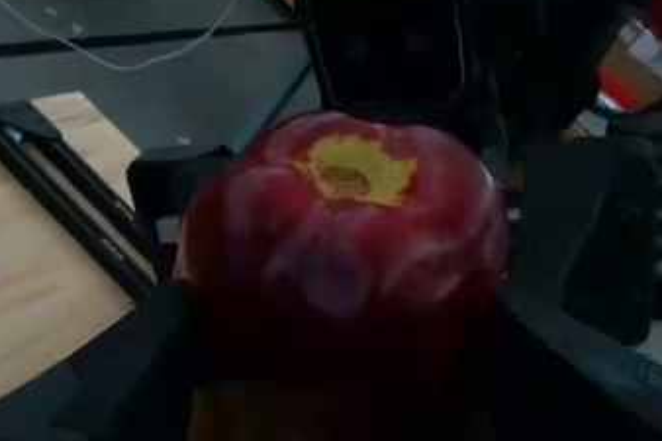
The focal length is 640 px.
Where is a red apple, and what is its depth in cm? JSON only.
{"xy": [343, 249], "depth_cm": 8.8}
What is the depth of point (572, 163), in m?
0.155
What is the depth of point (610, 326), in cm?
15.9
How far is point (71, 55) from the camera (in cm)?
250.9
